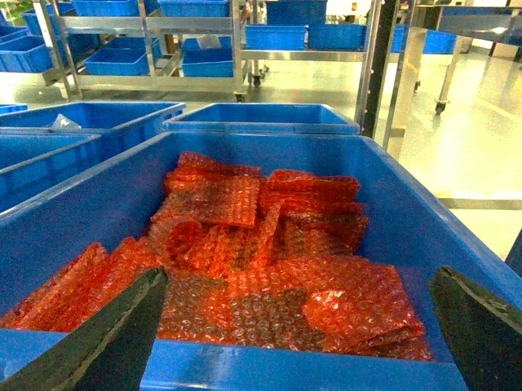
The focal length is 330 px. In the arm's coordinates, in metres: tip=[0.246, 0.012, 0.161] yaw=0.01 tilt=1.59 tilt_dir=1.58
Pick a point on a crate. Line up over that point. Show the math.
Crate: at (408, 204)
Where the gripper would land: (287, 374)
Error right in the picture ≈ 0.124 m
Error up in the picture ≈ 0.194 m
Picture right, in the arm's axes = (cos(yaw), sin(yaw)) = (cos(0.01), sin(0.01)) = (1.000, 0.010)
Picture up, in the arm's axes = (-sin(yaw), cos(yaw)) = (-0.010, 1.000)
Move = error right × picture right + error up × picture up = 0.124 × (1.000, 0.010) + 0.194 × (-0.010, 1.000) = (0.122, 0.195) m
Goal = tip + move = (0.246, 0.012) + (0.122, 0.195) = (0.368, 0.207) m
Distance to move = √(0.122² + 0.195²) = 0.230 m
Lined up before moving (within 0.02 m)? 0.230 ≥ 0.02, so no
